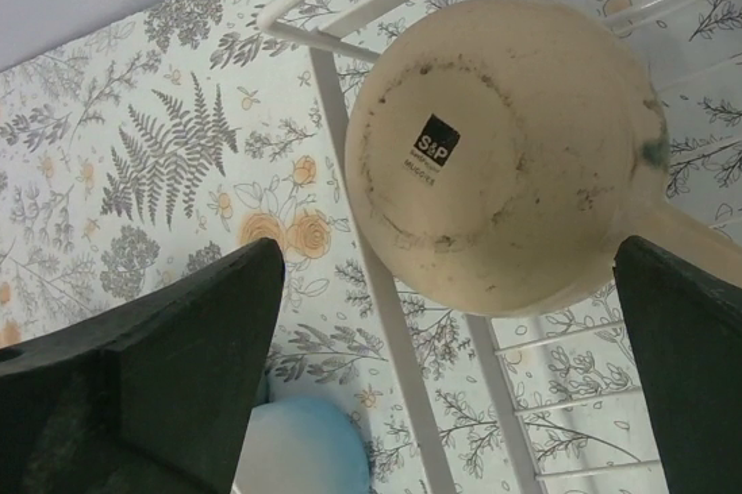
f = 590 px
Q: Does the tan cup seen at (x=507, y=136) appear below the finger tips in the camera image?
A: No.
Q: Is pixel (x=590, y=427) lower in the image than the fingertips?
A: Yes.
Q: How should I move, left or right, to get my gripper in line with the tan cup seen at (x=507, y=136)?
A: right
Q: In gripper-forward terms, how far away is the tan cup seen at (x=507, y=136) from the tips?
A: 21 mm along the approach axis.
